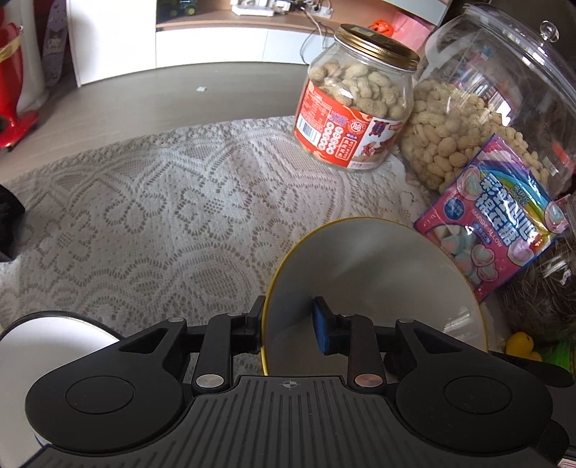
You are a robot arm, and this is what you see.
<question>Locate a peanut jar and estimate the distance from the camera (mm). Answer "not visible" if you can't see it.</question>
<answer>(356, 108), 223 millimeters</answer>
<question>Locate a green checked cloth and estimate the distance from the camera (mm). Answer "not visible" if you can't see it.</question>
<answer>not visible</answer>
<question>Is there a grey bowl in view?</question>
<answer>yep</answer>
